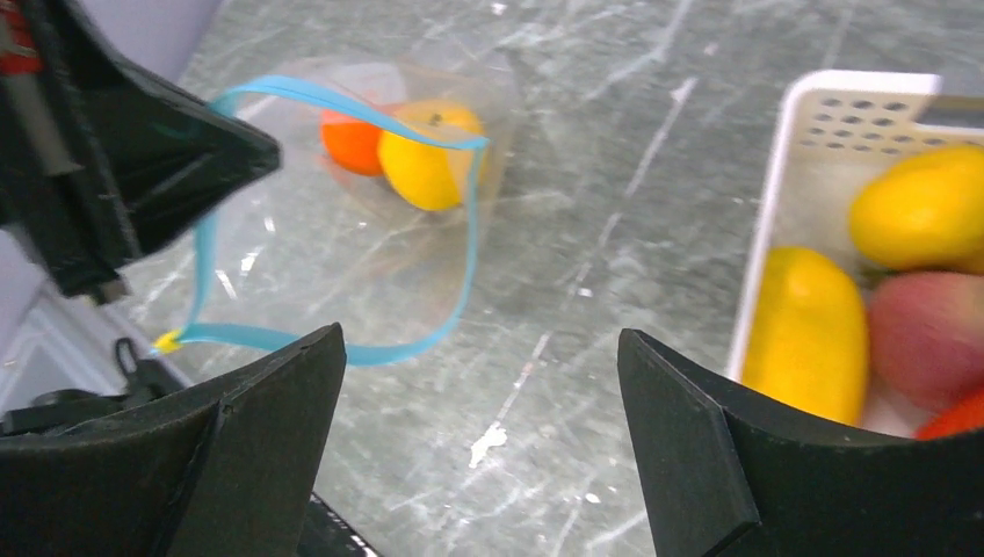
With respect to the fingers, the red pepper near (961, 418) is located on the right.
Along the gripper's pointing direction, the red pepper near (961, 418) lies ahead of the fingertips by 0.6 in.
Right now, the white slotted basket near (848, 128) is 10.7 in from the gripper tips.
